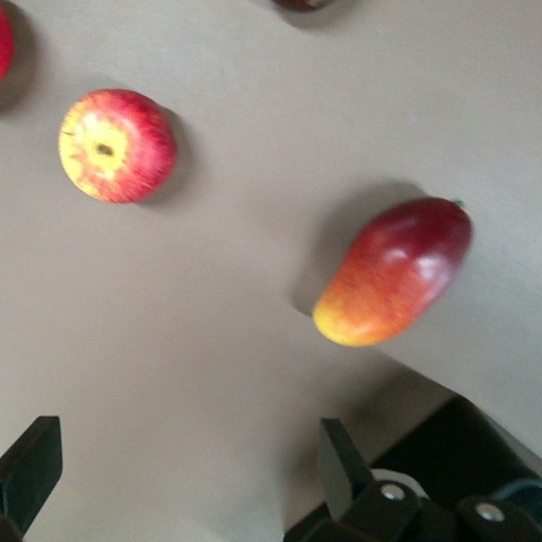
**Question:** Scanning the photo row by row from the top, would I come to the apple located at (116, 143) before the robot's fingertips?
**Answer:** yes

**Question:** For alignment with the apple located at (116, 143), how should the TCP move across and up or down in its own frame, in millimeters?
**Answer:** left: 50 millimeters / up: 132 millimeters

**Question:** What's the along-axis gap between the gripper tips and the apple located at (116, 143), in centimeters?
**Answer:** approx. 11.0 centimeters

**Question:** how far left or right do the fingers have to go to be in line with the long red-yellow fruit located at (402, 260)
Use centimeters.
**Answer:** right: 12.6 centimeters

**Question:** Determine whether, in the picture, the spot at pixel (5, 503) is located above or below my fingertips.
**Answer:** below

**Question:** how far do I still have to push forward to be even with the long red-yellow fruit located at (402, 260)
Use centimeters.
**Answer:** approx. 11.5 centimeters

